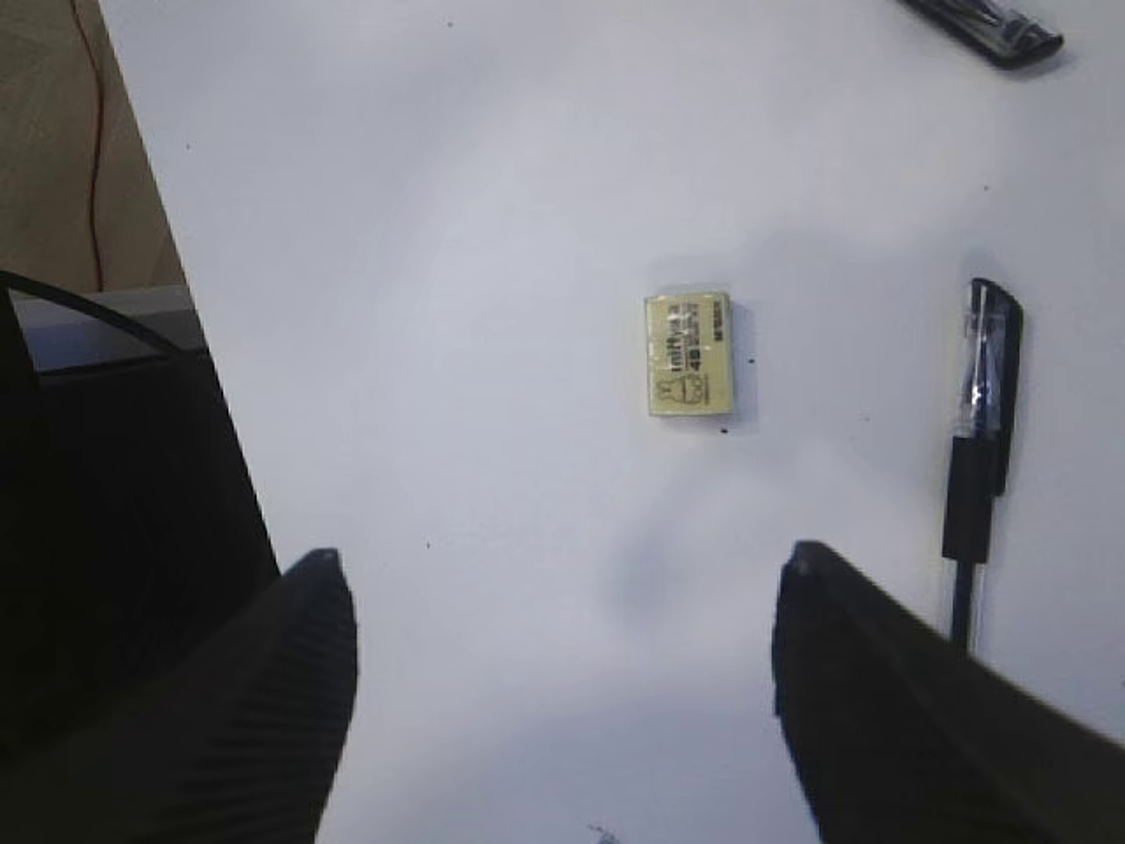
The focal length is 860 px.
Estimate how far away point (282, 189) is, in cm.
27.6
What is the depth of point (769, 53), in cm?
23.5
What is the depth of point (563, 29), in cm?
25.2
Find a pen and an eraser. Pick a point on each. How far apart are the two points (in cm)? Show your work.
Pen: at (978, 422), depth ≈ 21.0 cm
Eraser: at (689, 356), depth ≈ 22.4 cm
Gap in the image plane ≈ 6.9 cm
Depth gap = 22.4 - 21.0 = 1.4 cm
Distance = √(gap in the image plane² + depth gap²) = √(6.9² + 1.4²) = 7.0 cm
